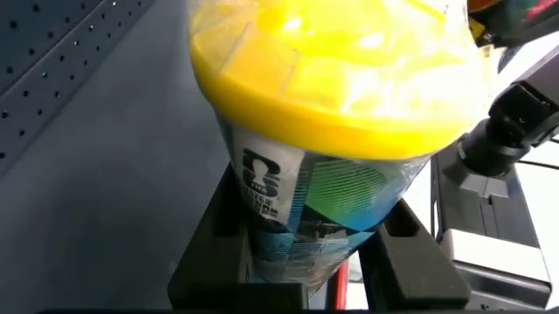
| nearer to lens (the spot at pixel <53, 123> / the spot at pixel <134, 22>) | the spot at pixel <53, 123> |
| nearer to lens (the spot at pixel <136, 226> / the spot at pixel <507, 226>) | the spot at pixel <136, 226> |
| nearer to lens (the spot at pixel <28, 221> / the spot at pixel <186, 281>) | the spot at pixel <186, 281> |
